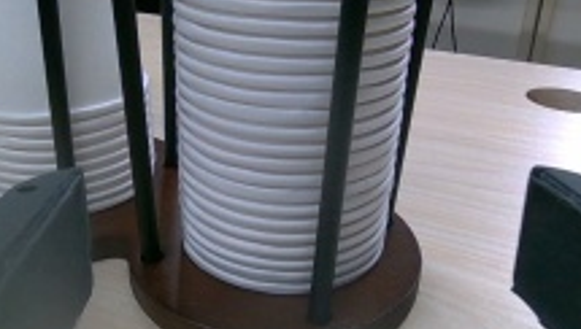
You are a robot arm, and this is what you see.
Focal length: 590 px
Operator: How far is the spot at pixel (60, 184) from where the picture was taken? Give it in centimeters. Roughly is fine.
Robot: 9cm
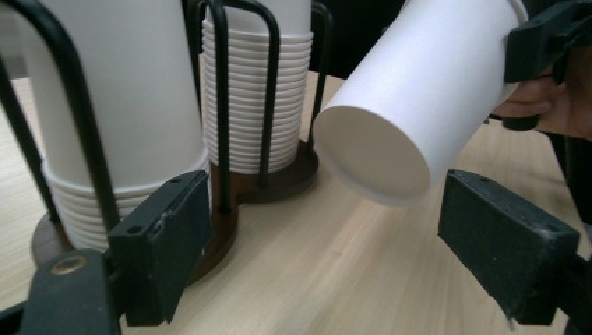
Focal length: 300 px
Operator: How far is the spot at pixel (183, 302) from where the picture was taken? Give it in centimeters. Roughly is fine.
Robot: 15cm
